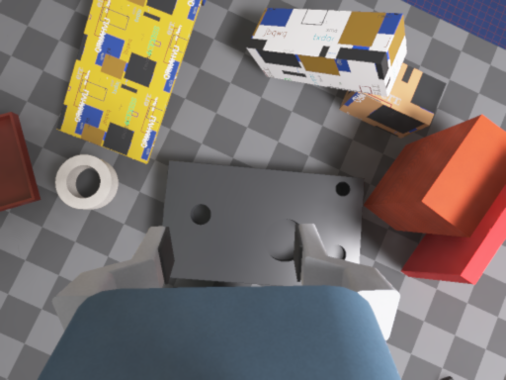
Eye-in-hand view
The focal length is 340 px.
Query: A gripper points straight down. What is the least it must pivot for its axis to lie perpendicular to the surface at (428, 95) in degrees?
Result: 0
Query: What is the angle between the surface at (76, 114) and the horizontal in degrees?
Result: 14
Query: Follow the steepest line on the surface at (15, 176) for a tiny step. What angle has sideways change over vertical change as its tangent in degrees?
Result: 90
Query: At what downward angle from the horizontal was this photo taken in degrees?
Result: 85
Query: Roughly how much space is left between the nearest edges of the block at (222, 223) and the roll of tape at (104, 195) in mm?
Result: 54
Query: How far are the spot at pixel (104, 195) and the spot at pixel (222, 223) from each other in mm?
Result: 116
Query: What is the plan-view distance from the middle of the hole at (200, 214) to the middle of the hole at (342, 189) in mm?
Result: 137
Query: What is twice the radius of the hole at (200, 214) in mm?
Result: 19
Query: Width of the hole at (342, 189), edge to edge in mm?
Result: 15
